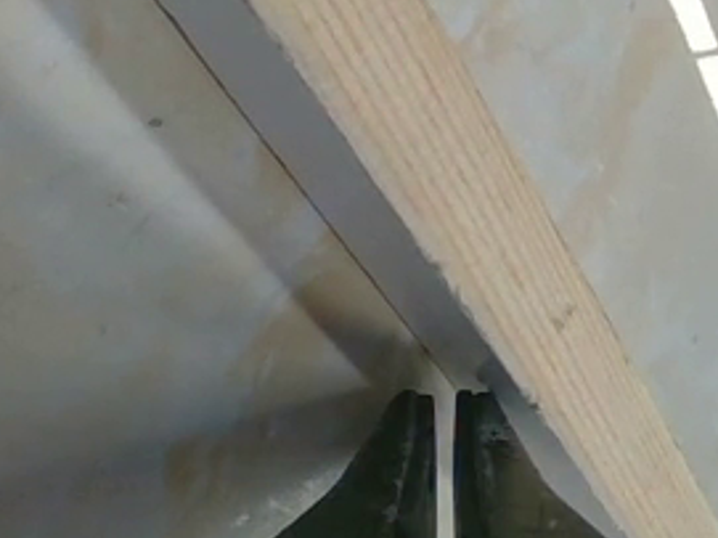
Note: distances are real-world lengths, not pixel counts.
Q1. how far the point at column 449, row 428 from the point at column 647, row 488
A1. approximately 1.6 inches

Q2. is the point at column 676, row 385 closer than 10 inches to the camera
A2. yep

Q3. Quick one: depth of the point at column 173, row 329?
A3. approximately 5.0 inches

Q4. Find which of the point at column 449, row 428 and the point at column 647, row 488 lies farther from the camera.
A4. the point at column 647, row 488

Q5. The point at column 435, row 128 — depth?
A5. approximately 5.0 inches

